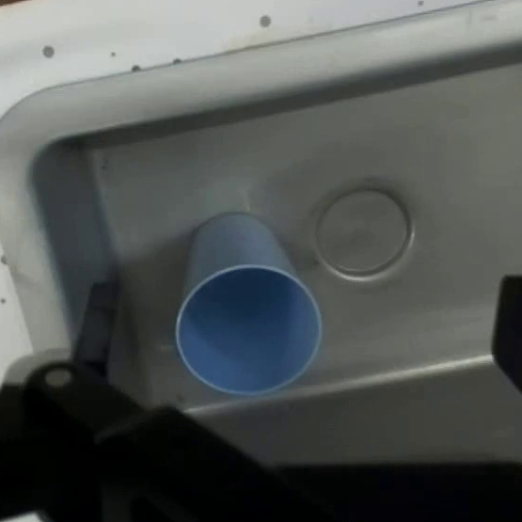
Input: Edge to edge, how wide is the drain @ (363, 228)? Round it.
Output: roughly 4 centimetres
